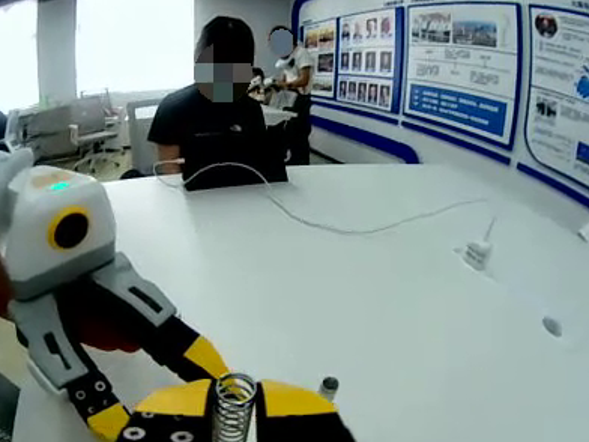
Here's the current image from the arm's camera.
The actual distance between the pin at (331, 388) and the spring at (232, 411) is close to 3.5 inches.
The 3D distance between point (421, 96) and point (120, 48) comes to 152.4 inches.
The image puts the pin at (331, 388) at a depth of 6.8 inches.
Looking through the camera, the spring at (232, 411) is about 4.0 inches away.
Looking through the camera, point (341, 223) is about 21.0 inches away.
